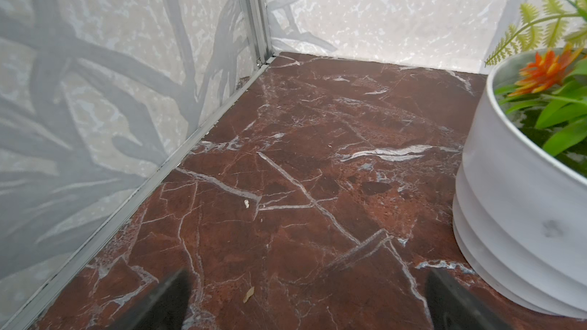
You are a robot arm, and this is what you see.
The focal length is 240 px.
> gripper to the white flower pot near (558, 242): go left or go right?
Right.
